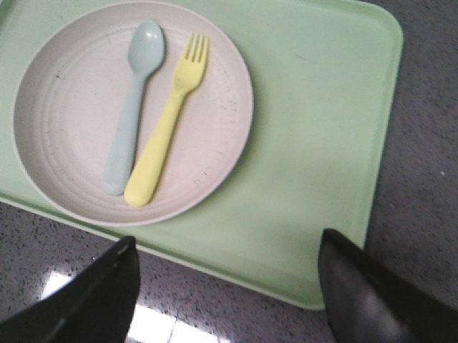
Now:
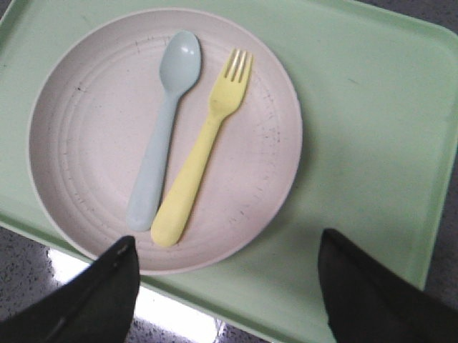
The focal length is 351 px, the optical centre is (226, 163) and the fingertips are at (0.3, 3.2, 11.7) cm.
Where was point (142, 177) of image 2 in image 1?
[115, 148]
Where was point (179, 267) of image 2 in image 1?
[148, 219]
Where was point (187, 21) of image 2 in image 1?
[150, 12]
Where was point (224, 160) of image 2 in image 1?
[188, 130]
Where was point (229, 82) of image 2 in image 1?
[190, 62]
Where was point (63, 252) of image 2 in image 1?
[48, 218]
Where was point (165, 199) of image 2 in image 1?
[136, 166]
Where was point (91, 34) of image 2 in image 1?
[66, 27]
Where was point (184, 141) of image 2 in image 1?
[152, 115]
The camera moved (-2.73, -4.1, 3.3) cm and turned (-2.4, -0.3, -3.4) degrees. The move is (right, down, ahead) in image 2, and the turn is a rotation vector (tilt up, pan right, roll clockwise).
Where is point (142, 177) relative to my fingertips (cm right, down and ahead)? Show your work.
In image 1: (115, 148)
Lens distortion: small
Corrected for the turn = (115, 148) rotated by (2.4, 0.3, 3.4) degrees = (118, 127)
Parallax in y = 127 - 177 = -50 px
Pixels from centre = 127 - 163 = -36 px
Depth = (focal length * move down - pixels from centre * move ahead) / parallax = (351 * (-4.1) - (-36) * 3.3) / (-50) = (-1439.1 - (-118.8)) / (-50) = -1320.3 / (-50) = 26.4 cm
Right of the camera = (x - centre x) * depth / focal length = (142 - 226) * 26.4 / 351 = -6.3 cm
Down from the camera = (y - centre y) * depth / focal length = (177 - 163) * 26.4 / 351 = 1.1 cm
Offset = (right, down, depth) - fingertips = (-6.3, 1.1, 26.4) - (0.3, 3.2, 11.7) = (-6.6, -2.1, 14.7) cm
Would closing now pinch that exact spot? no
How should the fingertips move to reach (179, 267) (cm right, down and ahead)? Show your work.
In image 1: (148, 219)
Lens distortion: small
Corrected for the turn = (148, 219) rotated by (2.4, 0.3, 3.4) degrees = (148, 199)
Parallax in y = 199 - 267 = -68 px
Pixels from centre = 199 - 163 = 36 px
Depth = (focal length * move down - pixels from centre * move ahead) / parallax = (351 * (-4.1) - 36 * 3.3) / (-68) = (-1439.1 - 118.8) / (-68) = -1557.9 / (-68) = 22.9 cm
Right of the camera = (x - centre x) * depth / focal length = (179 - 226) * 22.9 / 351 = -3.1 cm
Down from the camera = (y - centre y) * depth / focal length = (267 - 163) * 22.9 / 351 = 6.8 cm
Offset = (right, down, depth) - fingertips = (-3.1, 6.8, 22.9) - (0.3, 3.2, 11.7) = (-3.4, 3.6, 11.2) cm
Would closing now pinch that exact spot? no
